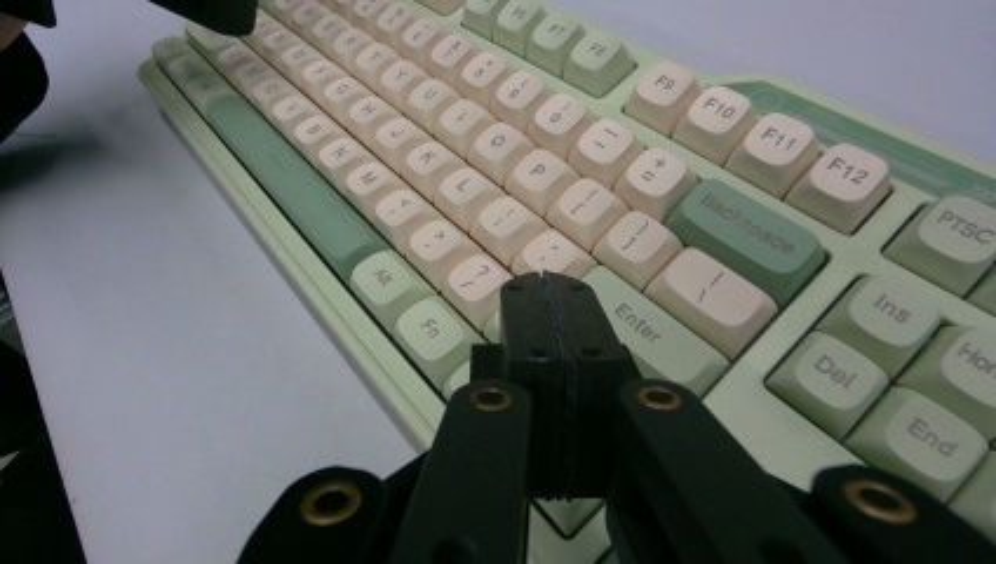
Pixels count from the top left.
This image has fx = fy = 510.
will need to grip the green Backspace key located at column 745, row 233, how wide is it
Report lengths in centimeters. 1.8 cm
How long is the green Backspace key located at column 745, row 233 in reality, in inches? 1.4 in
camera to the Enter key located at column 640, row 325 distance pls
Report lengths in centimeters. 12.5 cm
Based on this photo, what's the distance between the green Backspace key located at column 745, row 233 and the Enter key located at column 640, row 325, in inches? 1.4 in
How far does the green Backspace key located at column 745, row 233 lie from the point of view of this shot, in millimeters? 127 mm
